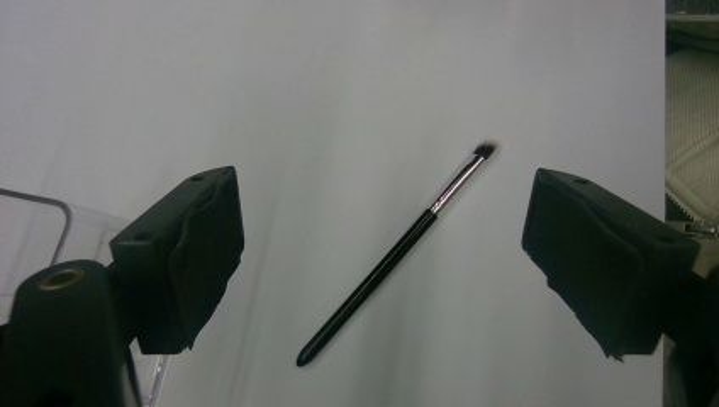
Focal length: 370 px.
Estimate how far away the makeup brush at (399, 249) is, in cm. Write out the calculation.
Actual size: about 15.6 cm
Opposite edges: (298, 366), (492, 143)
Size in pixels = sqrt((492 - 298)^2 + (366 - 143)^2) = 296 px
Depth = focal length * actual size / size in pixels = 370 * 15.6 / 296 = 19.5 cm
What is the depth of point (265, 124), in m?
0.217
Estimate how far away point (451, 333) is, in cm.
18.3
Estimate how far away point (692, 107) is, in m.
0.255
